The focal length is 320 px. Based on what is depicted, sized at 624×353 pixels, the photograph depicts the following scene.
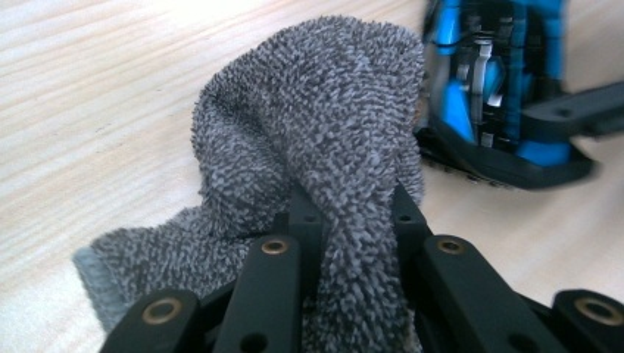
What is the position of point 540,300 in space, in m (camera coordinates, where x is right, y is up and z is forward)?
(0.098, -0.053, 0.136)

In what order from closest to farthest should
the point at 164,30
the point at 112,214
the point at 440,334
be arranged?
the point at 440,334 < the point at 112,214 < the point at 164,30

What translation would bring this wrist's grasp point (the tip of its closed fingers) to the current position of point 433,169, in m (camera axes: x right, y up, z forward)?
(0.047, 0.011, 0.035)

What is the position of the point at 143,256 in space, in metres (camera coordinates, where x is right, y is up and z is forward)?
(-0.049, -0.023, 0.092)

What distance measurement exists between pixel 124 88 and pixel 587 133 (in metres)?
0.181

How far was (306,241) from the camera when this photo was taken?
0.239 feet

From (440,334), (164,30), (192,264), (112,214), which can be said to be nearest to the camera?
(440,334)

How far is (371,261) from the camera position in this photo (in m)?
0.067

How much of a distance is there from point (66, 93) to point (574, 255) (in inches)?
9.33

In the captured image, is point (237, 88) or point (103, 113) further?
point (103, 113)

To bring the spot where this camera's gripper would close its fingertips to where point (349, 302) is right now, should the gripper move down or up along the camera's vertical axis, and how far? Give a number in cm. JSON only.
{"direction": "down", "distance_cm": 1.9}

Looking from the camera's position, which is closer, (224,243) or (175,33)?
(224,243)

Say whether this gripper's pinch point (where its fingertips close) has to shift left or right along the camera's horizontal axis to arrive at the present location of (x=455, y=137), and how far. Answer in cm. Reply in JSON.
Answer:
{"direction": "right", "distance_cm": 4.5}

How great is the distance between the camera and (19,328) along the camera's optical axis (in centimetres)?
10.8

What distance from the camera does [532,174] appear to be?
0.119 m

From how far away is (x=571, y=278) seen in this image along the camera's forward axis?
14.1 cm

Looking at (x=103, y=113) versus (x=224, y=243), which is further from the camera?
(x=103, y=113)

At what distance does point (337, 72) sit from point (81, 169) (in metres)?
0.112

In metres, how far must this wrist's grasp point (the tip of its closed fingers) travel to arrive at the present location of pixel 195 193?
0.060

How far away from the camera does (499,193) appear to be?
150mm

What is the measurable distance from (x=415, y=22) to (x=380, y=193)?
0.472 ft

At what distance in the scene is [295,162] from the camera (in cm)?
8.1

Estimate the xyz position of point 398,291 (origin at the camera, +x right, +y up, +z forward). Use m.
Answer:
(0.018, -0.024, 0.067)

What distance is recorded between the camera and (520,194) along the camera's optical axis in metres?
0.151

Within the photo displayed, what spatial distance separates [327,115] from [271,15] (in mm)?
114

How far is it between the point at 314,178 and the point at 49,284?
108 mm

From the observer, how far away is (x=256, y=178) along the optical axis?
9.2 cm
